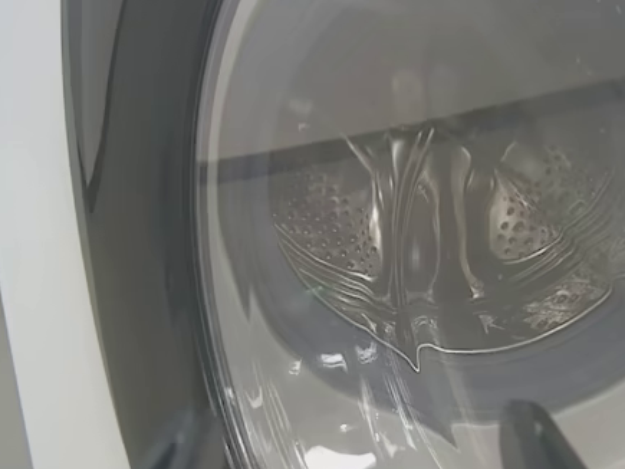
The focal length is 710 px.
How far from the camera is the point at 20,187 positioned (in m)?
0.418

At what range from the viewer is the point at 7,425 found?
2.978ft

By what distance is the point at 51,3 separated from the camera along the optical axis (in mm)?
372

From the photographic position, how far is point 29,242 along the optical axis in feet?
1.420
